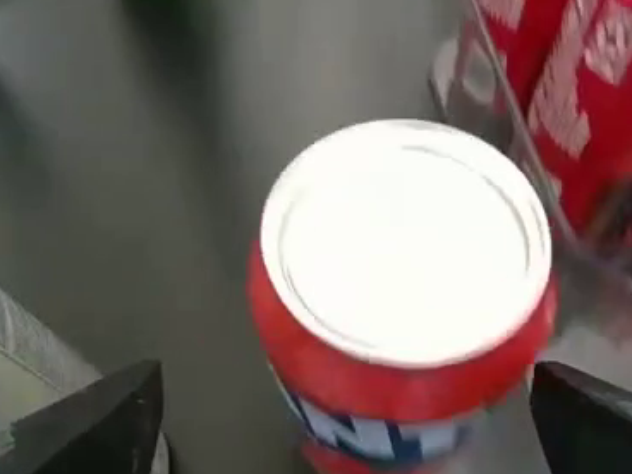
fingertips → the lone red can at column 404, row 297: 2 cm.
